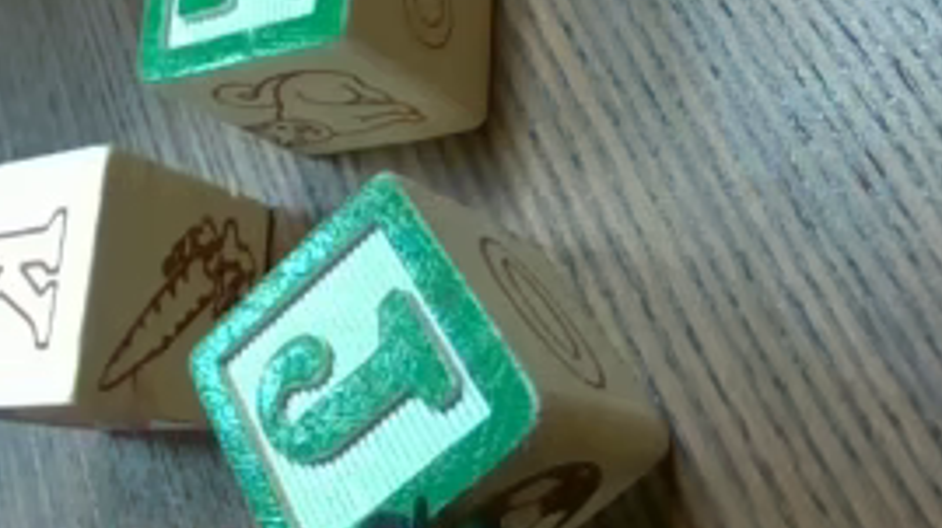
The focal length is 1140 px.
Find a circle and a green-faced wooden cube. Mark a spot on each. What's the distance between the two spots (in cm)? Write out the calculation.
Circle: at (551, 323), depth: about 11.0 cm
Green-faced wooden cube: at (316, 19), depth: about 11.8 cm
Difference in the image plane: about 3.8 cm
Depth difference = 11.8 - 11.0 = 0.8 cm
Distance = sqrt(difference in the image plane^2 + depth difference^2) = sqrt(3.8^2 + 0.8^2) = 3.9 cm
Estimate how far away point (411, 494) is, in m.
0.096
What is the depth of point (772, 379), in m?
0.113
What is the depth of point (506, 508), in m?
0.101
